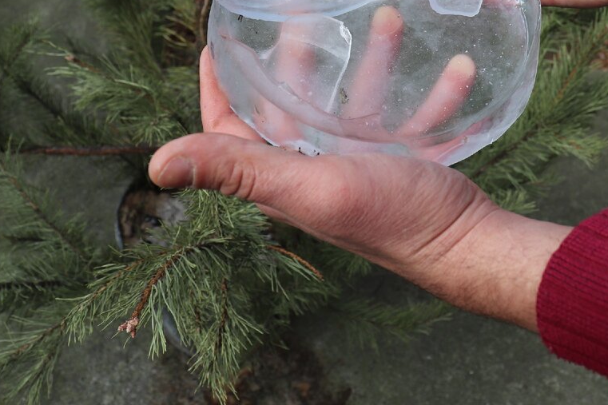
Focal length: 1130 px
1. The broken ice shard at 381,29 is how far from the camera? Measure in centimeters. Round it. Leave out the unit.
66
